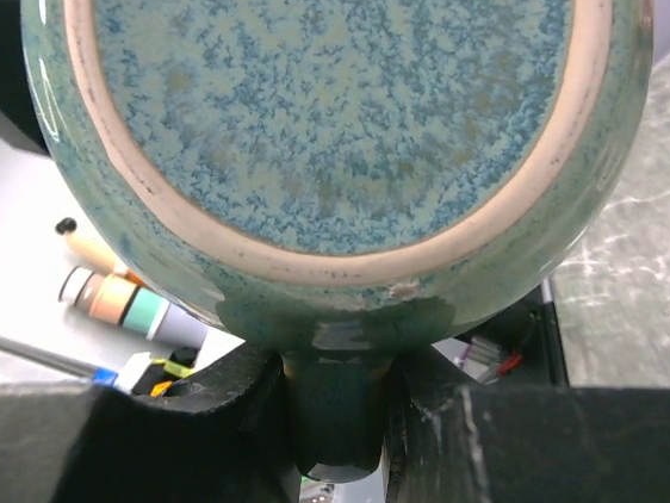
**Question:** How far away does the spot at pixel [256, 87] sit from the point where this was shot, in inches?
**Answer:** 2.8 in

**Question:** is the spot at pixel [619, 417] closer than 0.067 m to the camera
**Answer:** yep

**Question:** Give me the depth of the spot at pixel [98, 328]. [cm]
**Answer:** 229.4 cm

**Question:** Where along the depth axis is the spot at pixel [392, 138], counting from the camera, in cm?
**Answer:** 7.2 cm

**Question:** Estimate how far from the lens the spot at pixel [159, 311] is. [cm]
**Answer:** 232.8 cm

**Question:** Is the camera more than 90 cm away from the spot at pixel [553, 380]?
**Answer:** nope

